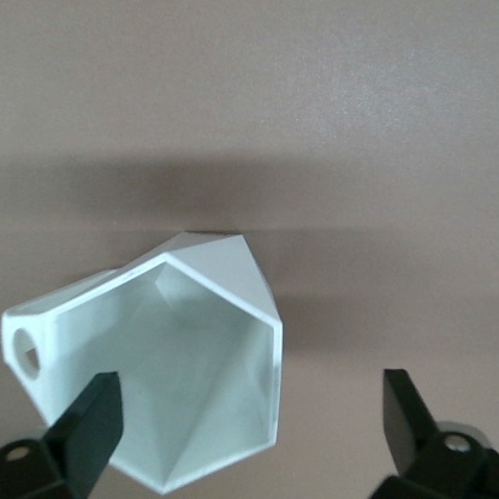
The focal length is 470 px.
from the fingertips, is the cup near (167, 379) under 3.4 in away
Yes

